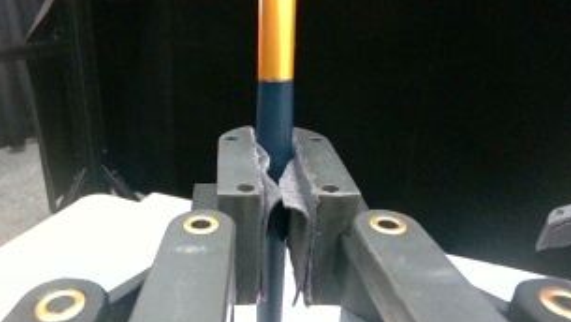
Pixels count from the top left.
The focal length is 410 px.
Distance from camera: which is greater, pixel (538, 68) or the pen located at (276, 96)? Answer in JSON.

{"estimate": "pixel (538, 68)"}

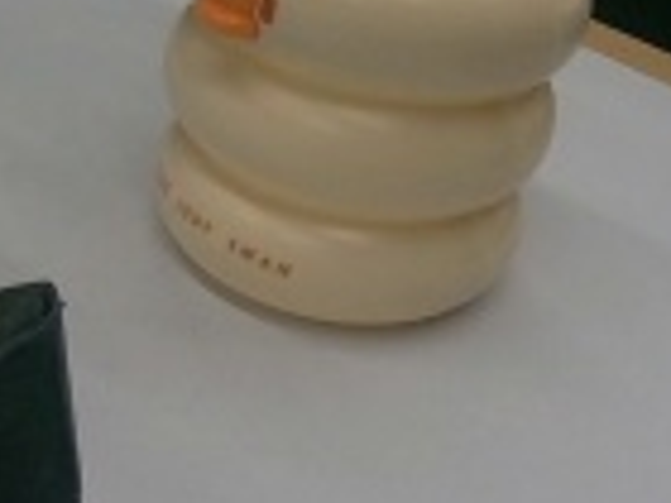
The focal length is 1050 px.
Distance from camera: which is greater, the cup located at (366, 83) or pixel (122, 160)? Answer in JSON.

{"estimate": "pixel (122, 160)"}

